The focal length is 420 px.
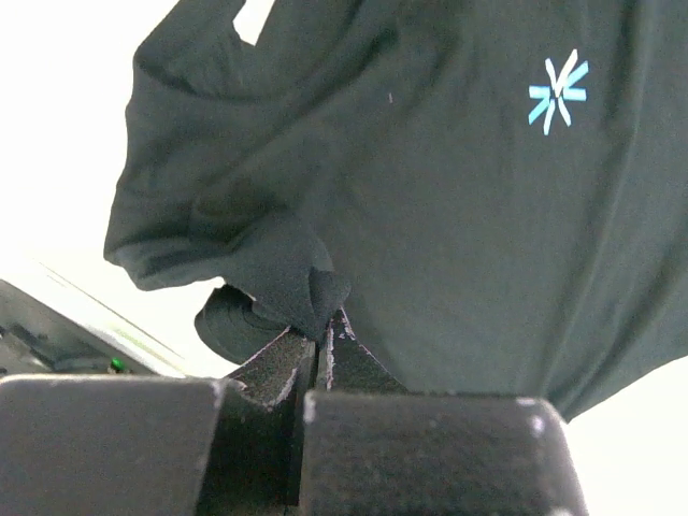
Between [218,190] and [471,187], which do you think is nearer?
[218,190]

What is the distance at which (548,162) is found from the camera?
1.085 ft

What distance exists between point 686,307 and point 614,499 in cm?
41.6

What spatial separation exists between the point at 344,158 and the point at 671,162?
0.30 meters

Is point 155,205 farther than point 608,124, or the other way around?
point 608,124

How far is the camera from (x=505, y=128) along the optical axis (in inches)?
12.07

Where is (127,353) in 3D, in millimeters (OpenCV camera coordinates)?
(-165, 71, 321)

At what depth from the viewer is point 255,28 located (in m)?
0.24

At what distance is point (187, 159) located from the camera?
0.26m

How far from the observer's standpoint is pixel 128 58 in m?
0.23

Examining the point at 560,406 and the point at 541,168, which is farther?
the point at 560,406

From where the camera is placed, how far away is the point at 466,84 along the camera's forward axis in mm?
283

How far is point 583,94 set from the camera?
308 millimetres

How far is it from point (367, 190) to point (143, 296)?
0.584 feet

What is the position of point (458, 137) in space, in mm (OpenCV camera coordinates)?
(83, -89, 301)

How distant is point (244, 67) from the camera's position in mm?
245

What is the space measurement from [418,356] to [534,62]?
263 mm

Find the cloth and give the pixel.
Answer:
(291,282)
